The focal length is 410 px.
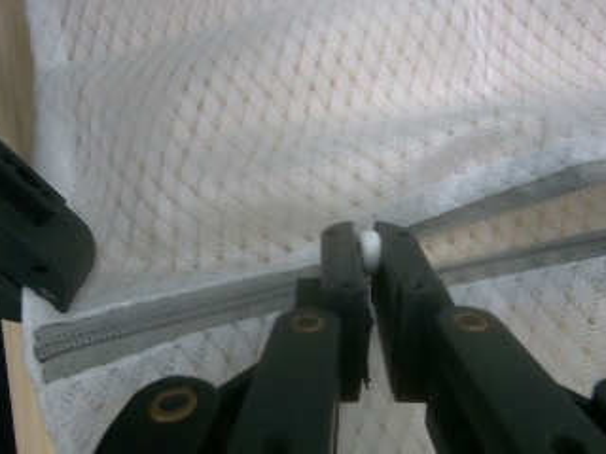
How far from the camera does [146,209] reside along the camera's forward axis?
5.41 inches

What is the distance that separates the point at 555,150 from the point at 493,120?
2.2 centimetres

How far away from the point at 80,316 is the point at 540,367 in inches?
3.69

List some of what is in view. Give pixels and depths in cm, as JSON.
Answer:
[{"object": "grey zipper", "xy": [538, 193], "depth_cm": 12.2}]

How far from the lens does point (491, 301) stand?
0.387 ft

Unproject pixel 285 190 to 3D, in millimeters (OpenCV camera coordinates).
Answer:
(-6, -12, 134)

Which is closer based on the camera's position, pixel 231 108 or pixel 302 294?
pixel 302 294

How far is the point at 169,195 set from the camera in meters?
0.138

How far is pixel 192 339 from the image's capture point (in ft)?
0.324

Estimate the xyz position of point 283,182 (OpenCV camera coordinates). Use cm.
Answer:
(-0.6, -1.4, 13.4)

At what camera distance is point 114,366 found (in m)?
0.091

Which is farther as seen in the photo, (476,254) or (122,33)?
(122,33)

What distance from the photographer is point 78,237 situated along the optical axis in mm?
105

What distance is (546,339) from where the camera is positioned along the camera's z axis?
113mm

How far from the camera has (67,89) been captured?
150mm

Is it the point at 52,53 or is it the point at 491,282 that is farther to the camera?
the point at 52,53

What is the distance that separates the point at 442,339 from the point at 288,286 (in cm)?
4.2

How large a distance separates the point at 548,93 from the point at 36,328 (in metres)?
0.159
